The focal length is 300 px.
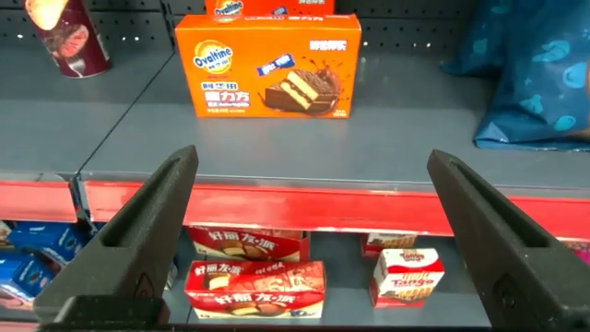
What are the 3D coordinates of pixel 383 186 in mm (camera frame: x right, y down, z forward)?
(82, 21, 283)

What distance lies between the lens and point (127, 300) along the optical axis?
6.2cm

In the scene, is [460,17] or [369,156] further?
[460,17]

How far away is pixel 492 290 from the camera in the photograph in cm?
8.4

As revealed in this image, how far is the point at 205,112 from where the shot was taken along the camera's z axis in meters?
0.349

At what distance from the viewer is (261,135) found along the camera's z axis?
33.0 centimetres

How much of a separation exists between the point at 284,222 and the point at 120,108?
248 mm

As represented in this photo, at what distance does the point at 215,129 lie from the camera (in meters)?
0.335

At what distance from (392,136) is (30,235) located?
0.658 meters

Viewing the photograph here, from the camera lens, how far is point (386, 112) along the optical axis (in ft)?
1.221

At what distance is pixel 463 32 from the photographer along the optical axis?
18.61 inches

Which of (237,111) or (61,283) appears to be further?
(237,111)

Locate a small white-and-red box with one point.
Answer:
(405,276)

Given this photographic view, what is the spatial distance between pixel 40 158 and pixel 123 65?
207 mm

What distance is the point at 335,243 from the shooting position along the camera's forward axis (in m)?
0.674

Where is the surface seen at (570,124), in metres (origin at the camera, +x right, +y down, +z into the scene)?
(0.268, -0.038, 0.295)

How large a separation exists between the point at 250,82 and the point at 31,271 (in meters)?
0.542
